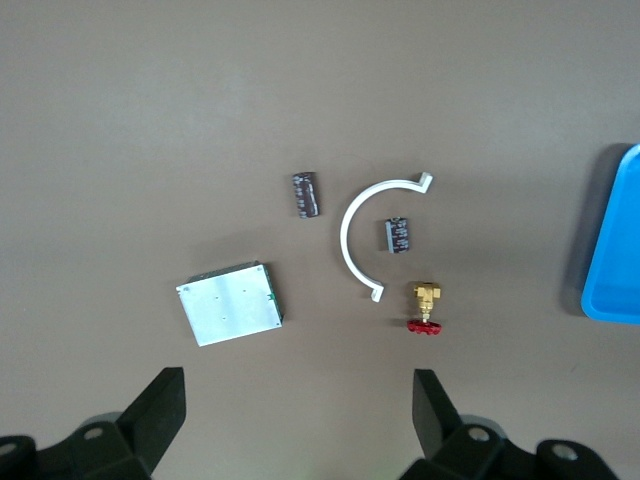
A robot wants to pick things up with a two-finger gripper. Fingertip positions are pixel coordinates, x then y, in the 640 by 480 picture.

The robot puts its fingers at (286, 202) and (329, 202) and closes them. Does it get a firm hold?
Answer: Yes

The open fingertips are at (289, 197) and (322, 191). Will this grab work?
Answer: Yes

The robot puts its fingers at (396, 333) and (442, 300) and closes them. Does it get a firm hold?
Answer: Yes

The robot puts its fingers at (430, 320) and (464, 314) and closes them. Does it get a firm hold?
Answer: No

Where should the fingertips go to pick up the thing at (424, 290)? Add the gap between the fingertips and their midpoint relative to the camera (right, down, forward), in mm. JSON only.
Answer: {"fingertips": [[409, 305], [436, 304]], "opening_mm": 41, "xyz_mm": [152, 93, 593]}

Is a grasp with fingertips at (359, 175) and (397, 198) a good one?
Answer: No

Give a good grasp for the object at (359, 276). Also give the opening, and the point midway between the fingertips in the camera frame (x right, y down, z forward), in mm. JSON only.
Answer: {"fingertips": [[336, 213], [355, 220]], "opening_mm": 30, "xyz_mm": [33, -39, 563]}

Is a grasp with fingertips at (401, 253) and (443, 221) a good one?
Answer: No

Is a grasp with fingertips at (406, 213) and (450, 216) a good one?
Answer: No

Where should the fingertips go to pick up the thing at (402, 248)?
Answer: [[379, 235], [411, 231]]

